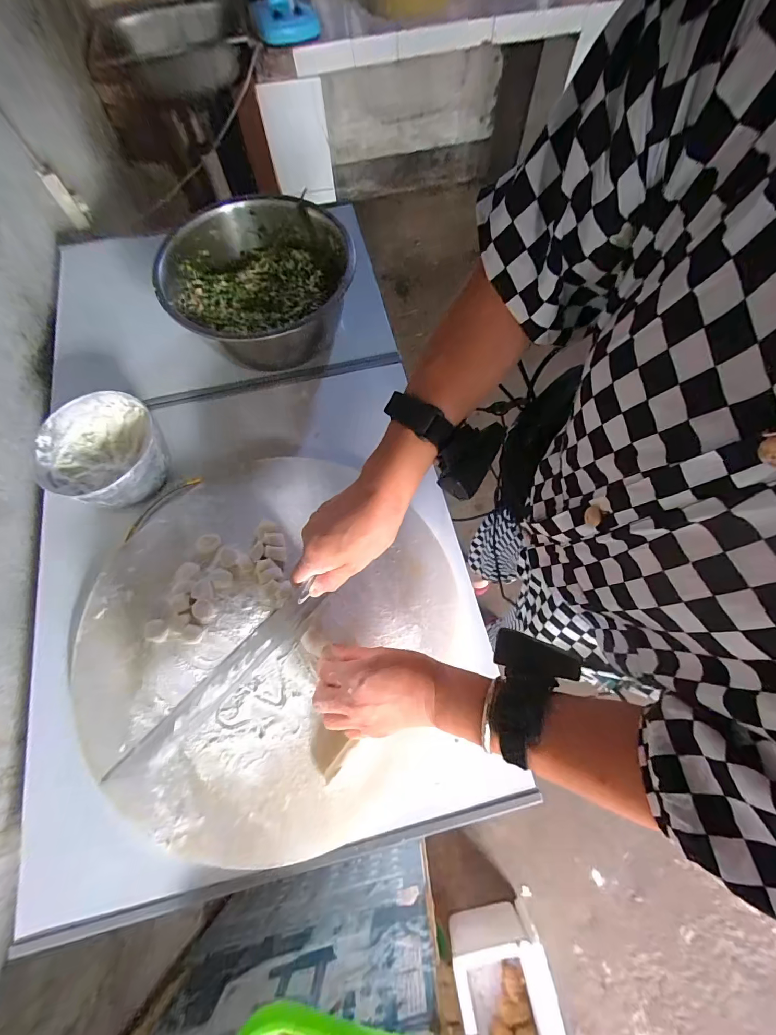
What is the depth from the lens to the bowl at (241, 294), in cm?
59.8
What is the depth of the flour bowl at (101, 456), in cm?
51.7
